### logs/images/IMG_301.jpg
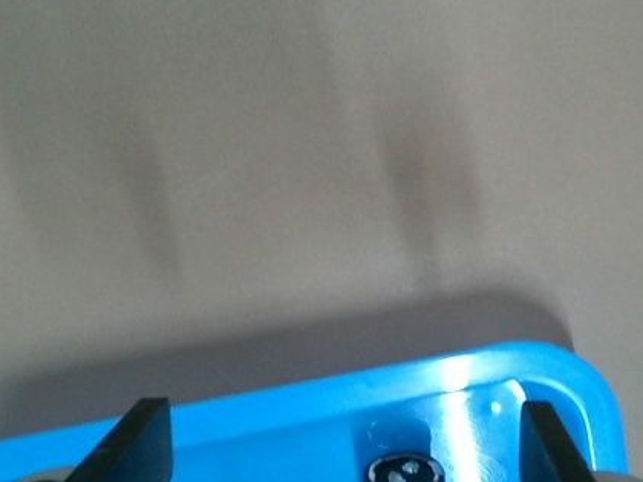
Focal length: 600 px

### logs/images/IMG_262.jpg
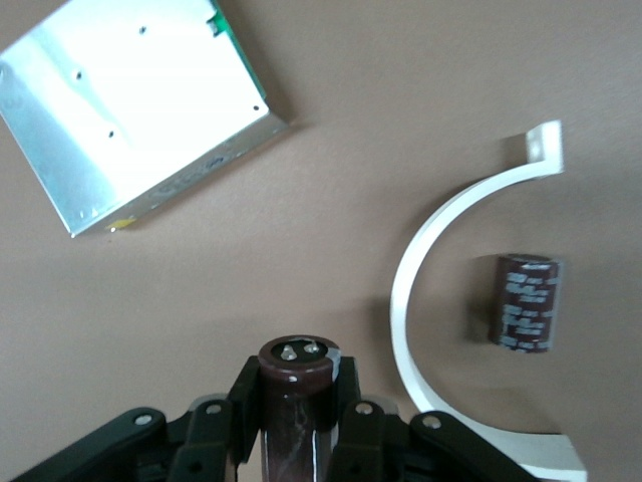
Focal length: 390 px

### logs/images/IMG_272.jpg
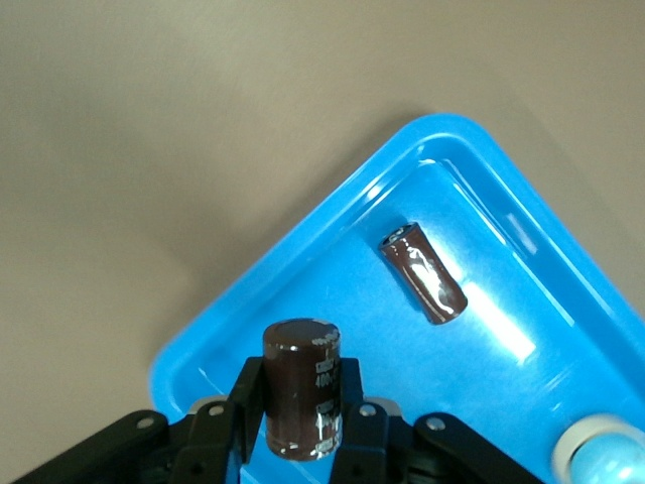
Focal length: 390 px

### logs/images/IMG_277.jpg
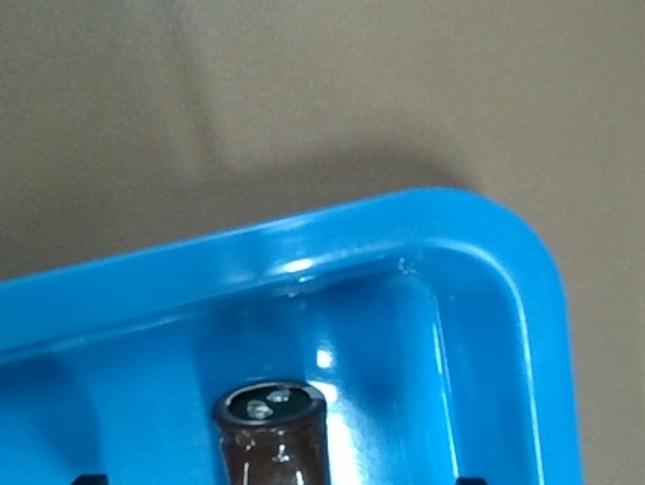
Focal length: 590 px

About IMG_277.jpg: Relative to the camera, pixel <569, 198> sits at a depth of 17 cm.
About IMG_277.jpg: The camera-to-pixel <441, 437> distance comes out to 18 cm.
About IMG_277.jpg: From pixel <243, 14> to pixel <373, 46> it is 3 cm.
